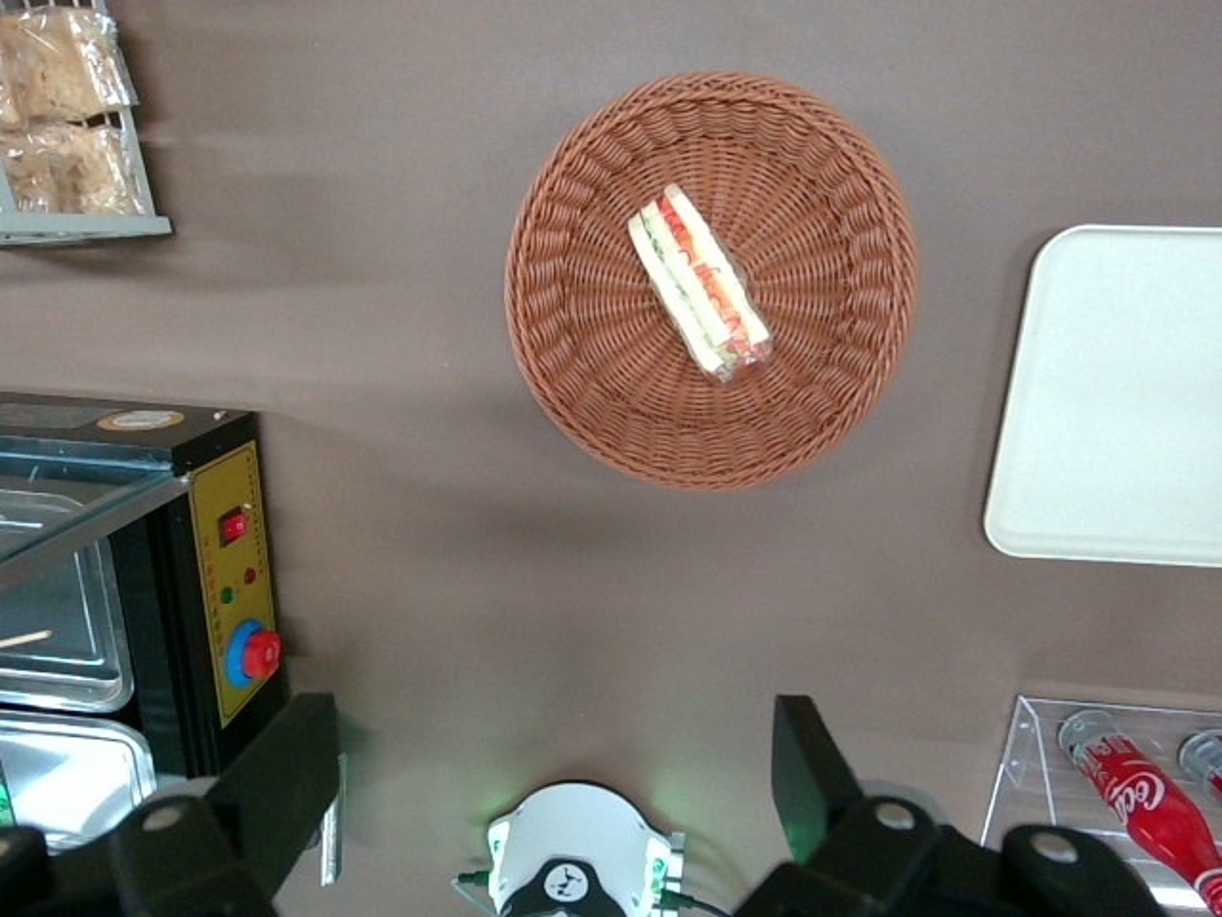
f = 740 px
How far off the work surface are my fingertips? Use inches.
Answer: ~18.3 inches.
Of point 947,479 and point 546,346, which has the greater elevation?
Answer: Point 546,346.
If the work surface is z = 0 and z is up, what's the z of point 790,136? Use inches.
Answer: ~1.4 inches.
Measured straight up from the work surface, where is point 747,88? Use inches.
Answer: ~2.3 inches.
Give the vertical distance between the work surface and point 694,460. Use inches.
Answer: ~1.5 inches.
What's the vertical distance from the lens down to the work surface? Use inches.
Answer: ~23.7 inches.
